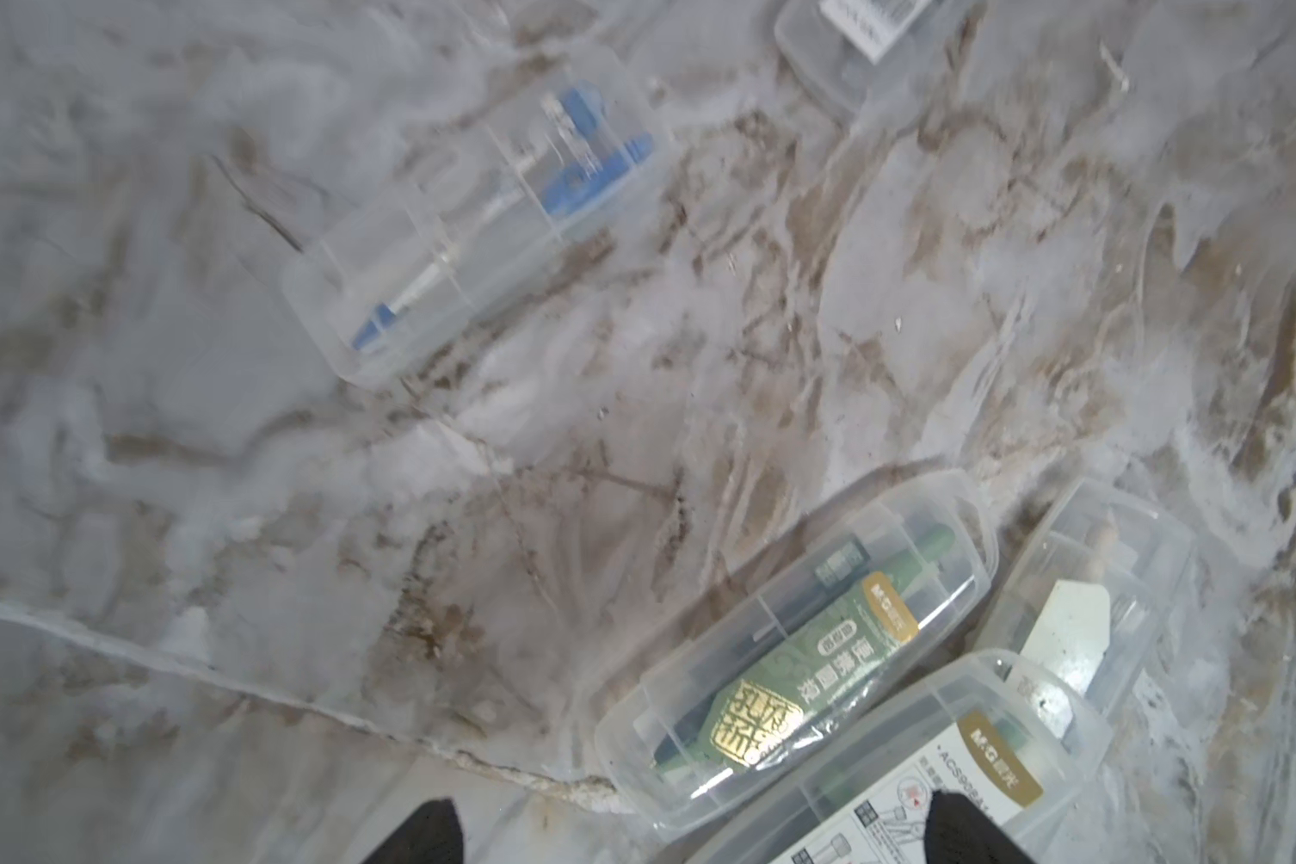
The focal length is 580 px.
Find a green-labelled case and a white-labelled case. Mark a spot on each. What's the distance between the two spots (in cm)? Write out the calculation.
Green-labelled case: pixel (794, 651), depth ≈ 17.3 cm
White-labelled case: pixel (848, 840), depth ≈ 15.9 cm
Gap in the image plane ≈ 4.6 cm
Depth gap = 17.3 − 15.9 = 1.4 cm
Straight-line distance = √(gap in the image plane² + depth gap²) = √(4.6² + 1.4²) = 4.8 cm
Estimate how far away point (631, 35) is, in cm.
19.8
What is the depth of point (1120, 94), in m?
0.198
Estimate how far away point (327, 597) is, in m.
0.192
